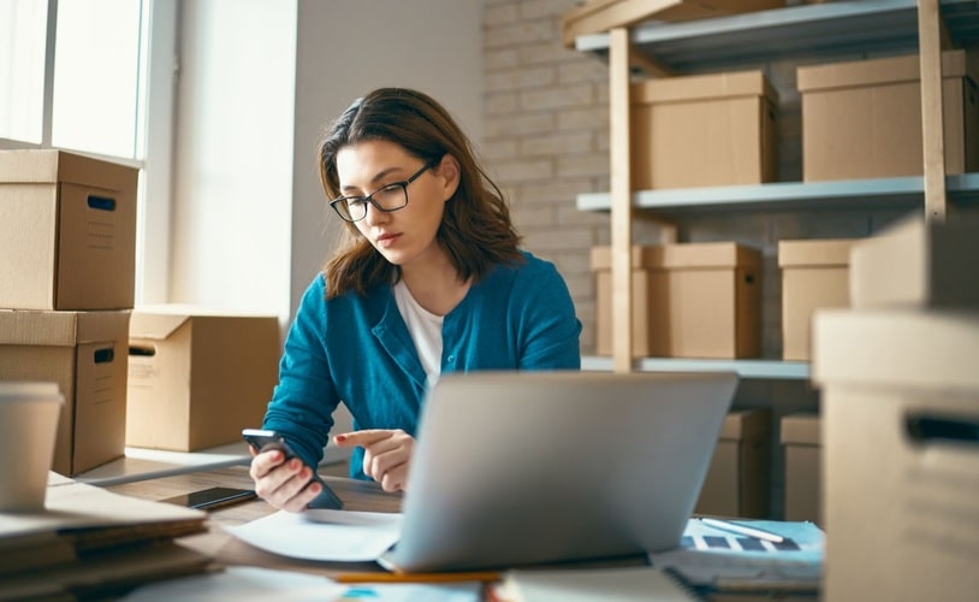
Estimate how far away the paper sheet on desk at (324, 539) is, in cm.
97.8
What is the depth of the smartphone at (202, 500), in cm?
120.4
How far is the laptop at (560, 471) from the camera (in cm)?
78.3
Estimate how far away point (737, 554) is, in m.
0.888
